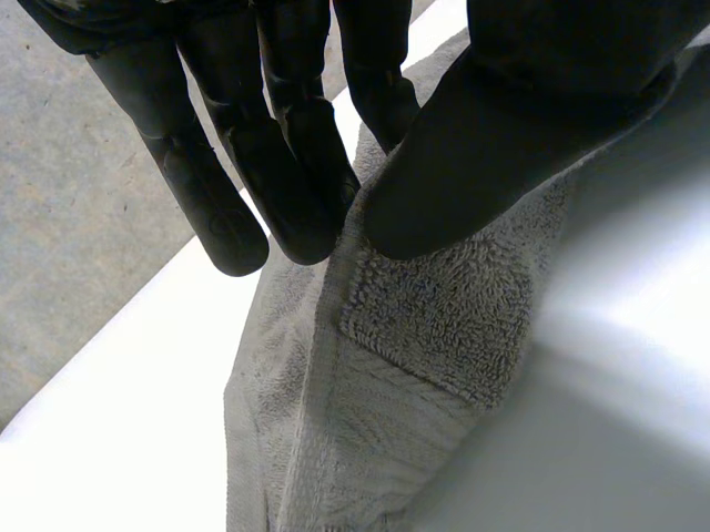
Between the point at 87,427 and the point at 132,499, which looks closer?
the point at 132,499

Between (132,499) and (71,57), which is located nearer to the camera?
(132,499)

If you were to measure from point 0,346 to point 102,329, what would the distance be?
12.7 centimetres

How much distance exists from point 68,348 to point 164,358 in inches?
9.98

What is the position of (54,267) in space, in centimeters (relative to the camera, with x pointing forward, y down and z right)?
(61.9, -0.3, -43.2)

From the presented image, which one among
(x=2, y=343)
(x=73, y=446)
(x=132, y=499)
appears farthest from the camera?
(x=2, y=343)

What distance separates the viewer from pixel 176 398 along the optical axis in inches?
17.23

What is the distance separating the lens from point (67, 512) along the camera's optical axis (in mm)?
403

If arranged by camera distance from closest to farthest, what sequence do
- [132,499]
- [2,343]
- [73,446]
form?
[132,499] → [73,446] → [2,343]

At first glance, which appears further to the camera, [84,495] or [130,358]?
[130,358]

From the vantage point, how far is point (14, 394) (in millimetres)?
625

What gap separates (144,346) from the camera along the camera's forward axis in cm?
54.4

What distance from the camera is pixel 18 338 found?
24.17 inches

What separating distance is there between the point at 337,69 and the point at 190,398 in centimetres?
60.3

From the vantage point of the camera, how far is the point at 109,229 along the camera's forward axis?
0.643 metres

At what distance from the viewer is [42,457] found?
0.486m

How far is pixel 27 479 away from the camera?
47.2 centimetres

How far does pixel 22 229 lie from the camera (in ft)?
1.945

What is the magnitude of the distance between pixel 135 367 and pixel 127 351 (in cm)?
5.0

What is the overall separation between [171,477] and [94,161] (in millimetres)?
470

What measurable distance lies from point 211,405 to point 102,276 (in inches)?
14.42

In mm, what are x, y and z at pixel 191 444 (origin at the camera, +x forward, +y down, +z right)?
(381, 154, -145)

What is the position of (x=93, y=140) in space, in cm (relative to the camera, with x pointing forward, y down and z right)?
(61.3, -18.4, -37.2)
